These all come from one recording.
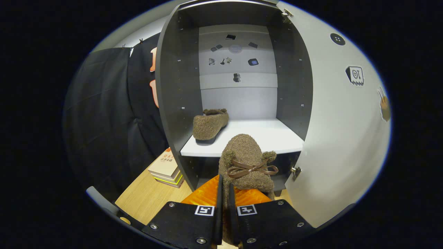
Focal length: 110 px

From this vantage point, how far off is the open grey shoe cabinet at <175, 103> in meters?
0.252 metres
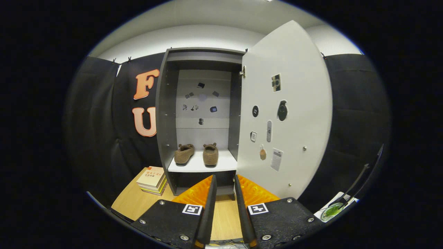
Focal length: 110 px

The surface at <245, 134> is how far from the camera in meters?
0.406 metres
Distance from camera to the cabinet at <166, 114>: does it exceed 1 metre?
No
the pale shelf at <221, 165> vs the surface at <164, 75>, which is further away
The pale shelf at <221, 165>
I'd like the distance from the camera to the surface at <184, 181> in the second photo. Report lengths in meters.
0.576 metres
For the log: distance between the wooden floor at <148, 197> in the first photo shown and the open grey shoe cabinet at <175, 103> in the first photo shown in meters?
0.510 metres
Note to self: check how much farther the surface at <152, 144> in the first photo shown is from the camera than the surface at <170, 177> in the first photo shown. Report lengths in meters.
0.469 metres
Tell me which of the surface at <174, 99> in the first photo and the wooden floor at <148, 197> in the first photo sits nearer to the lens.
The surface at <174, 99> in the first photo
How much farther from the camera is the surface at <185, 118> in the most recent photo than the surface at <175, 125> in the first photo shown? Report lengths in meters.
0.409 metres
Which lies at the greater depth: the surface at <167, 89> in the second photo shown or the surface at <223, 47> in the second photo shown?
The surface at <223, 47> in the second photo shown
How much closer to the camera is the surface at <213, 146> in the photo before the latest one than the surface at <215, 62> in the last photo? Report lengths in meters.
0.162 metres
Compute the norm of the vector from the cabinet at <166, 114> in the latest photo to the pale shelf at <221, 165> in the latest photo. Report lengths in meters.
0.369 metres
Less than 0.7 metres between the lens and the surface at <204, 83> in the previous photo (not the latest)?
Yes
